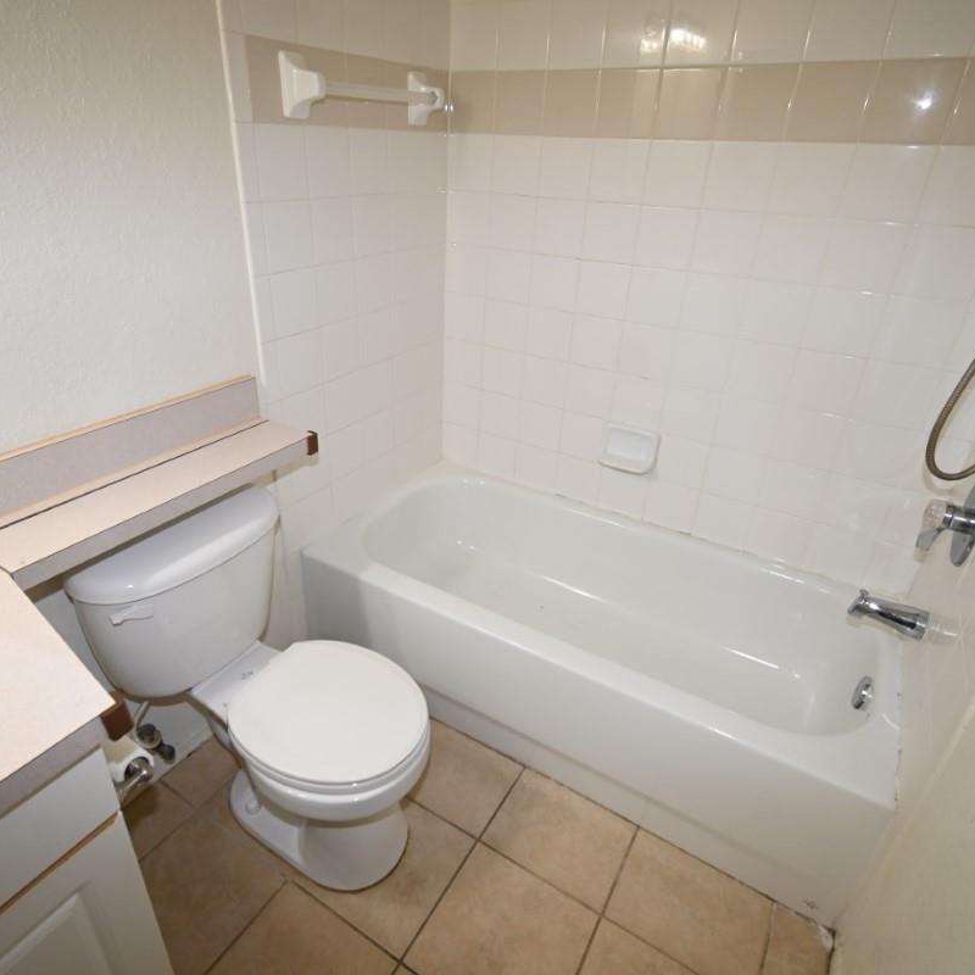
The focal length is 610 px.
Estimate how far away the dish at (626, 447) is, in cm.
194.4
